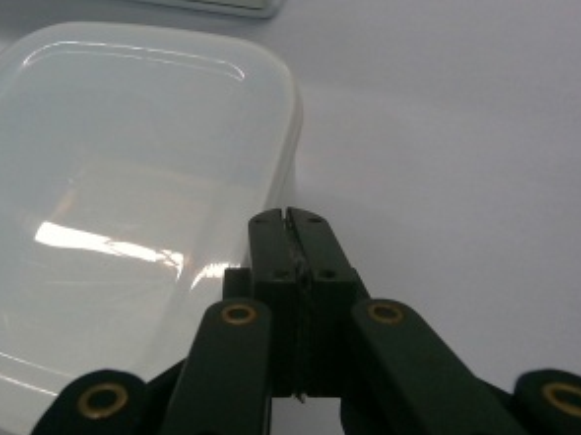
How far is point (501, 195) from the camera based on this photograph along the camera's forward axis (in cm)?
17.7

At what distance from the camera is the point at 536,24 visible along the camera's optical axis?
216 millimetres

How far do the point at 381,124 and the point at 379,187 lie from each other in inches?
1.29

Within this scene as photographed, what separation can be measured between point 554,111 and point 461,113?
0.121 feet

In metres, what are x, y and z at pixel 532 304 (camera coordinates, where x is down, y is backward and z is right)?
(0.030, -0.157, 0.084)

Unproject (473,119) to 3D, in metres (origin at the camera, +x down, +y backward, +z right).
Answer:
(-0.043, -0.194, 0.079)

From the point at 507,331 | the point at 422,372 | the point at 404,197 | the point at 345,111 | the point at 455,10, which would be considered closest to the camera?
the point at 422,372

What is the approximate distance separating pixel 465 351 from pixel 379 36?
0.506ft

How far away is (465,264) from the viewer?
16.5 centimetres

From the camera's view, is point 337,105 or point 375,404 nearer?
point 375,404

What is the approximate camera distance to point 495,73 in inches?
8.06

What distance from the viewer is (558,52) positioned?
208mm

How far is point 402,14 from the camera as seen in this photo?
0.743 ft

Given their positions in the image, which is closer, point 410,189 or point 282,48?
point 410,189

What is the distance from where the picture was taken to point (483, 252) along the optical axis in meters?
0.166

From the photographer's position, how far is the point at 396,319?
74 mm

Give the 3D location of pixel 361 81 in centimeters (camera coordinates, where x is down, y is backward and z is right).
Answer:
(-6.5, -20.8, 3.3)

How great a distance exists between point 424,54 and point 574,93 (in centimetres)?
6.5

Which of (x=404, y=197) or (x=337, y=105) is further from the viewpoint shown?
(x=337, y=105)

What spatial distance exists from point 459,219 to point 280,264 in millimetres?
110

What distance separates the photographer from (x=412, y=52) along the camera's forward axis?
21.4 centimetres

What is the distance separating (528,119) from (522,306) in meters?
0.083

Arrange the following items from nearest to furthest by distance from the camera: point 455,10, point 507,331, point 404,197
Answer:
point 507,331 < point 404,197 < point 455,10
